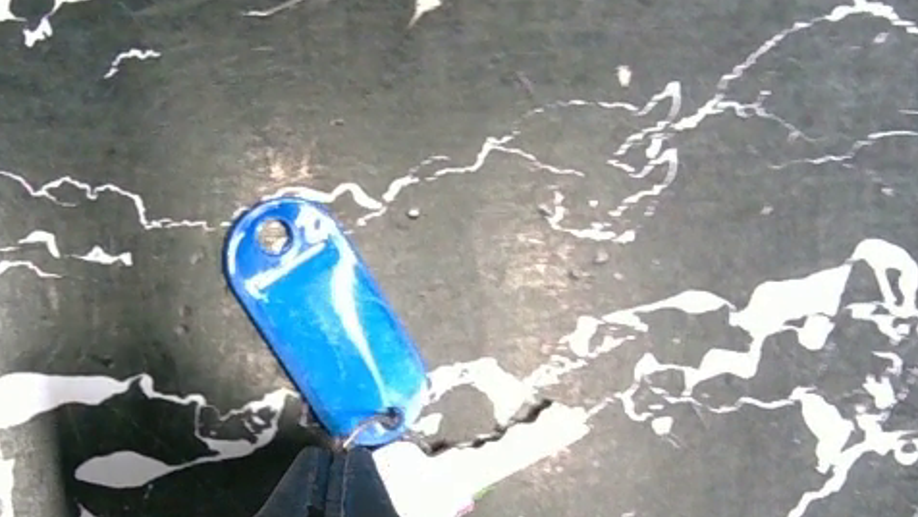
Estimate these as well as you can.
### How far does the blue tag extend at its longest?
4.8 cm

